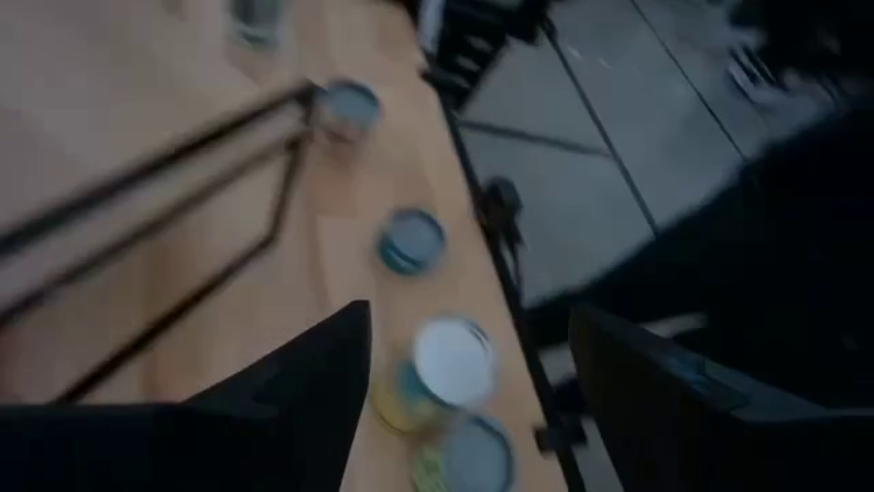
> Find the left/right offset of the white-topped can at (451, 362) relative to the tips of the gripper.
left by 0.003 m
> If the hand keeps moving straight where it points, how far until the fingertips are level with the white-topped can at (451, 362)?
0.161 m
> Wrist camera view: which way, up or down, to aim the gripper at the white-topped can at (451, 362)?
down
